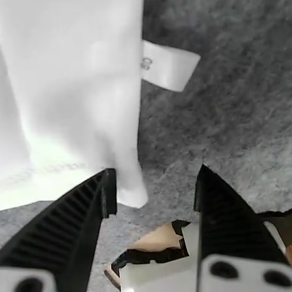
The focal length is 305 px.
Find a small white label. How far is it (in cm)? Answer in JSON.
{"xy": [168, 65], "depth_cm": 10.6}
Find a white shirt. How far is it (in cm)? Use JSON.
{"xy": [43, 69], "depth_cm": 10.4}
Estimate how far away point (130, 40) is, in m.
0.100
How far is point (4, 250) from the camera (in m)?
0.084
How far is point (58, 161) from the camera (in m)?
0.132
